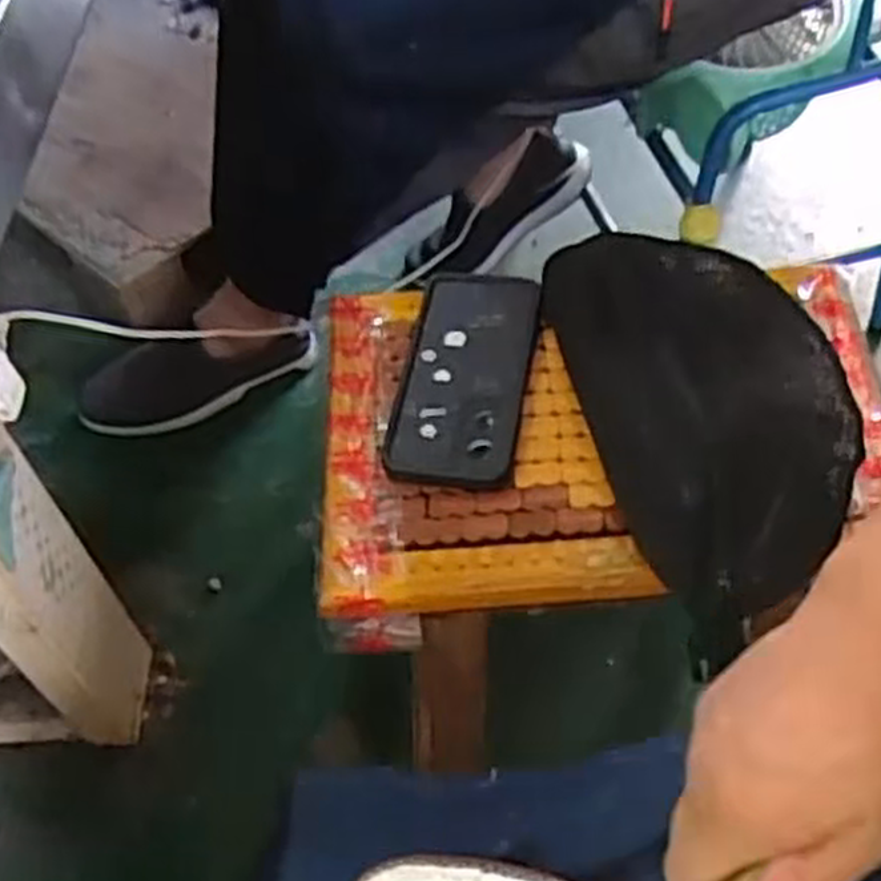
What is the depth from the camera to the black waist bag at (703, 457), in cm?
66.2
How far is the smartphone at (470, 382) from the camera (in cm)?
69.4
